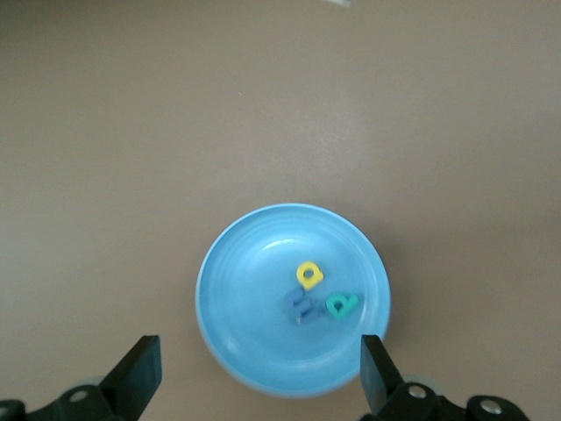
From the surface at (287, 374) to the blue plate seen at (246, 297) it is 9.1 cm.
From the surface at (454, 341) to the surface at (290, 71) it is 33.6 cm.
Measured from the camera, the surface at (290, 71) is 36.0 cm away.
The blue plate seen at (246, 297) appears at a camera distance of 36.8 cm.
